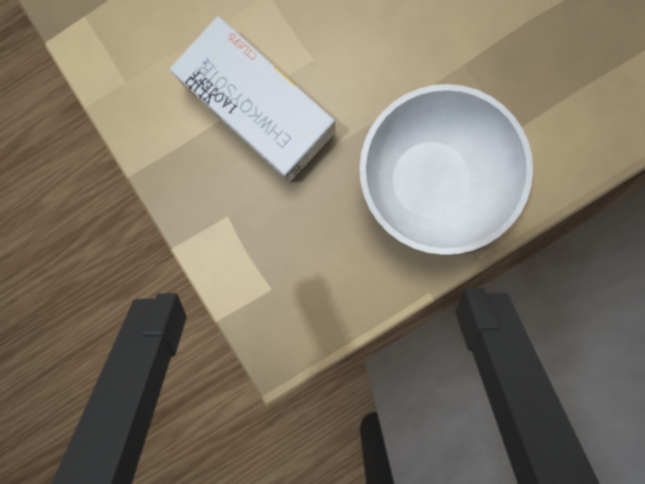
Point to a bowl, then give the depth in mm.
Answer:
[445, 168], 221 mm

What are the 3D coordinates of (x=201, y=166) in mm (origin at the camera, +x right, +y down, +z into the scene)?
(-74, -46, 231)

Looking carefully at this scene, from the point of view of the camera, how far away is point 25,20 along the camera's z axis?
107.1cm

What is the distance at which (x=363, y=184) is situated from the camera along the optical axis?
19.3 cm

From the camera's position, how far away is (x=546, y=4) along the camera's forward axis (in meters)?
0.225

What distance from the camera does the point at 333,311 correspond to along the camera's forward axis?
0.740 ft

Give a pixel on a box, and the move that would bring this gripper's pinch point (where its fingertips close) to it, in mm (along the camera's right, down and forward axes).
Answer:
[254,99], offset (-37, -99, 84)

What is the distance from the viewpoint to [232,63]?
21.0 cm

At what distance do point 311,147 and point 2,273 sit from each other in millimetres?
1233

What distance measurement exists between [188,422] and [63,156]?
2.665ft

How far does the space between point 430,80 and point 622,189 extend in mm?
1047

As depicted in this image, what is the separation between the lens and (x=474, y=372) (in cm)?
60.8

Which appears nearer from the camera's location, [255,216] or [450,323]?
[255,216]

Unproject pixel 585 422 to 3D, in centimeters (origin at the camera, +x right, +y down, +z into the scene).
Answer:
(26.7, 18.4, 38.4)

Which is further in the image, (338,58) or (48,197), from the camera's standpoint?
(48,197)

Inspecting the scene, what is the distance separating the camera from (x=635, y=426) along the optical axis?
0.347m

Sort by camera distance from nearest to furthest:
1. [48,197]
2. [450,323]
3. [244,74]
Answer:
[244,74], [450,323], [48,197]

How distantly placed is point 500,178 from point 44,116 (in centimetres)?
126.5

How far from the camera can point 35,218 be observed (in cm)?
105.4
